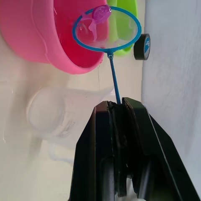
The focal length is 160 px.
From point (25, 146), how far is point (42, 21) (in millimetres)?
176

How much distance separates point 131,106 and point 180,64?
685mm

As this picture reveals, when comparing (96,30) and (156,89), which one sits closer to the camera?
(96,30)

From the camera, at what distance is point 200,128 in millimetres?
697

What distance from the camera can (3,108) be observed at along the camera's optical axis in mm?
201

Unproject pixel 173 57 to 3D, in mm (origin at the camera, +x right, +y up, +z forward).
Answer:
(300, 179, 666)

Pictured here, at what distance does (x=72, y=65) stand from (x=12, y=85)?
89 mm

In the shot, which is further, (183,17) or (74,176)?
(183,17)

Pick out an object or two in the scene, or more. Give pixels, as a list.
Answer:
- net (107,30)

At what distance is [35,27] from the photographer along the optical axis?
0.459ft

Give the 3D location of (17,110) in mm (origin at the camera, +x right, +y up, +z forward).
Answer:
(-109, -14, 218)

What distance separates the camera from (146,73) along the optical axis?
73.9 cm

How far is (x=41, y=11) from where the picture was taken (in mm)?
129

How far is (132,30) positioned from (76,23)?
0.197 ft

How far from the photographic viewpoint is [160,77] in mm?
721

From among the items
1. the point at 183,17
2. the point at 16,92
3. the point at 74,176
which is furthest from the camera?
the point at 183,17

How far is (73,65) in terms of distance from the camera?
173 mm

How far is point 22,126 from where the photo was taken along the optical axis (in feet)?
0.744
